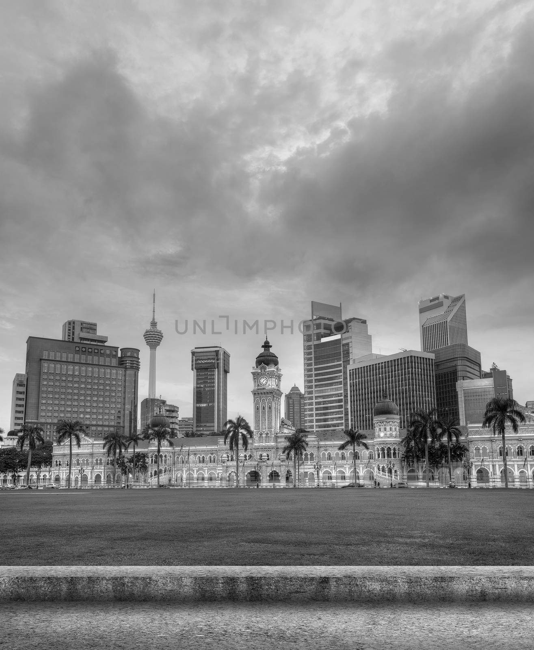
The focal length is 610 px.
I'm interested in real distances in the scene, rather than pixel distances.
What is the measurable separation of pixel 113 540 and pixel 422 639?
42.8 ft

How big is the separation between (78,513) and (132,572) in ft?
83.8

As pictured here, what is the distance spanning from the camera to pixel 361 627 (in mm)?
8312

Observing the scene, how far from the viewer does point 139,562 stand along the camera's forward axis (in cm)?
1374

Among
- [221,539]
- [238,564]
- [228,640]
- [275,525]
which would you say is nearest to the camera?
[228,640]

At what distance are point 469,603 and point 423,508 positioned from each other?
29494 millimetres

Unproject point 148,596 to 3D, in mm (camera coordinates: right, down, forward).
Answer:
(-1889, 4330, 9680)

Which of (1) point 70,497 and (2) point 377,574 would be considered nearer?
(2) point 377,574

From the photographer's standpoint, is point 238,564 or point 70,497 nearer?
point 238,564

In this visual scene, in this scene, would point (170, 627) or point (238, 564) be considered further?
point (238, 564)

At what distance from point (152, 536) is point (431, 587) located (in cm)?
1213

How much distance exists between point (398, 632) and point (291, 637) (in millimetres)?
1454

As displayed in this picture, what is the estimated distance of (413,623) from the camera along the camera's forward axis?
8.48 m

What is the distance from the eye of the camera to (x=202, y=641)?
7.73 meters

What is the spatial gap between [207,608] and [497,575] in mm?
4613

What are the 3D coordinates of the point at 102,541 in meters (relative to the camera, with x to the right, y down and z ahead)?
(-4.98, 6.54, 18.39)

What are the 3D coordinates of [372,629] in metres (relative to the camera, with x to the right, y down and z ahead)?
(1.43, 4.13, 8.23)

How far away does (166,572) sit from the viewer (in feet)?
33.1

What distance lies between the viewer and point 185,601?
379 inches

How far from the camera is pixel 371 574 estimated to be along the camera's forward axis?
9789mm

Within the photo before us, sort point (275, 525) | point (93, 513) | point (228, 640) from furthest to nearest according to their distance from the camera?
point (93, 513), point (275, 525), point (228, 640)

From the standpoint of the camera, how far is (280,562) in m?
13.5

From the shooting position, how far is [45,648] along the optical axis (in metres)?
7.43
